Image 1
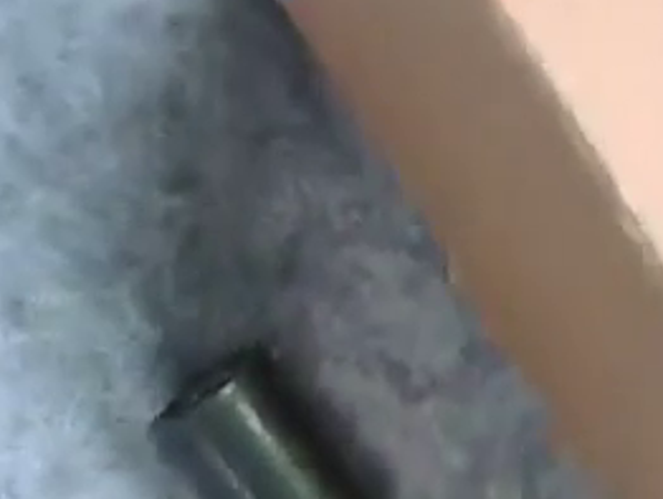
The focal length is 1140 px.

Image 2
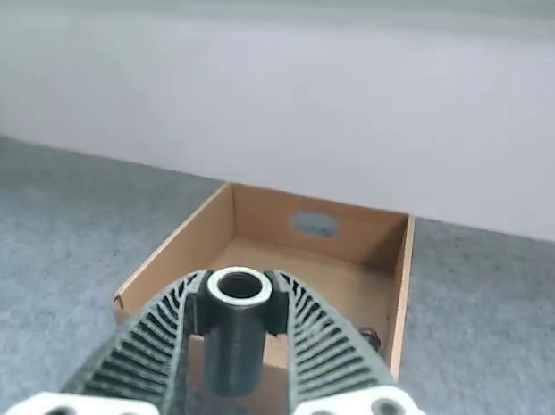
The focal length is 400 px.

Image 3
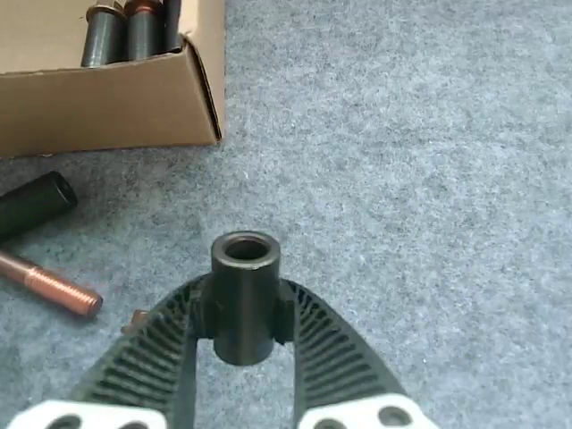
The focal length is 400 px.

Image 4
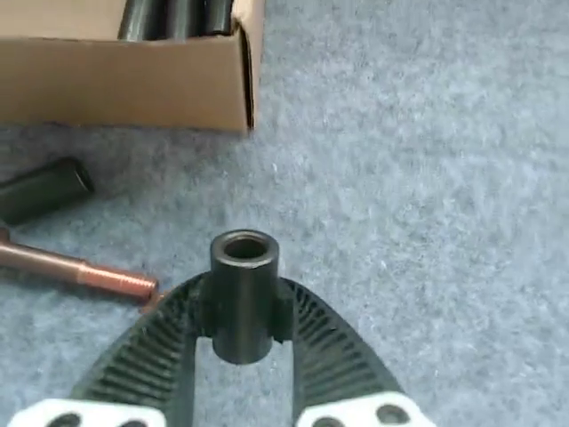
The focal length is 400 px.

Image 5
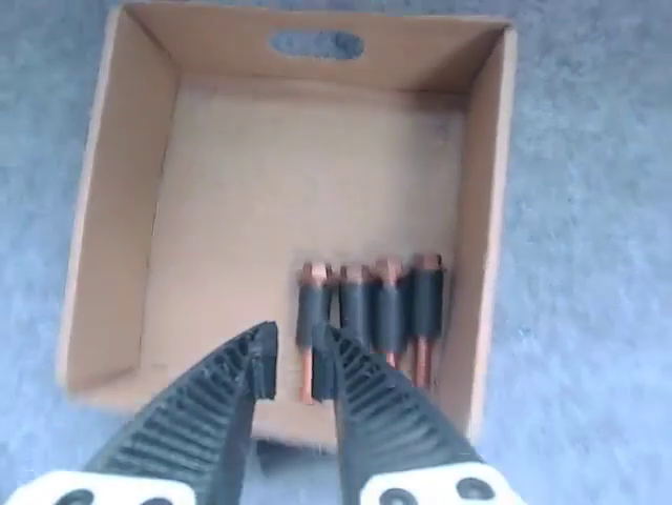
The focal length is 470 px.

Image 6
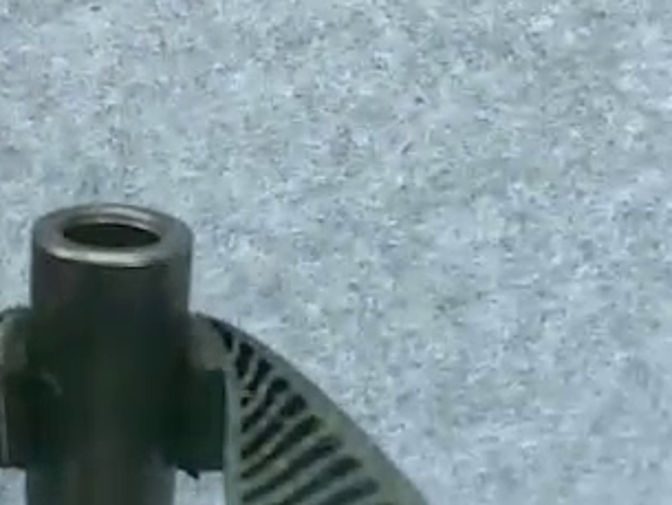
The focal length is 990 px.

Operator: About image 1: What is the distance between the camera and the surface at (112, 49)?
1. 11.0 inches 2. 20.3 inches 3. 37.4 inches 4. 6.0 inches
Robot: 4.
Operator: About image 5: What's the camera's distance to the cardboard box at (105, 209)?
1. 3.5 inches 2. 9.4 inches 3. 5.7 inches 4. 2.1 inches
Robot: 2.
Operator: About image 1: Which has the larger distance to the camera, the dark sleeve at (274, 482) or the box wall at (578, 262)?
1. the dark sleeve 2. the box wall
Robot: 1.
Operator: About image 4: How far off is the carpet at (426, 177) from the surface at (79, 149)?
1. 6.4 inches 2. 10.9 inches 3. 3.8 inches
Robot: 1.
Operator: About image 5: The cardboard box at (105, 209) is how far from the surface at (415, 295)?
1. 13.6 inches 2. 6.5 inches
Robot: 2.
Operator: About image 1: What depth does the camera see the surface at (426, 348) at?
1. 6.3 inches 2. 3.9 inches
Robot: 1.
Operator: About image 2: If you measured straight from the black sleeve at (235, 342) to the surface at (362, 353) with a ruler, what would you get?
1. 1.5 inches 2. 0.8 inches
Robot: 1.
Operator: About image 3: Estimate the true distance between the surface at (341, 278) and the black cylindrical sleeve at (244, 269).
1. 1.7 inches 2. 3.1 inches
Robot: 2.
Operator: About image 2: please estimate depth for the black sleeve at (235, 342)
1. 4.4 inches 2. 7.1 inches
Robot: 1.
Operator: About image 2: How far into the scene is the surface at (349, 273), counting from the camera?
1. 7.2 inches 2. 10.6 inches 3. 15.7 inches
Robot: 3.
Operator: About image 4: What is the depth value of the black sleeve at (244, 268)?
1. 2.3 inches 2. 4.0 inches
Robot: 2.
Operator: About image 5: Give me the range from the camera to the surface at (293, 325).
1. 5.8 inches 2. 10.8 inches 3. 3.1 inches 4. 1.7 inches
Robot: 2.
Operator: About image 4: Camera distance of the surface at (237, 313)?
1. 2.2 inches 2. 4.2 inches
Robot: 2.
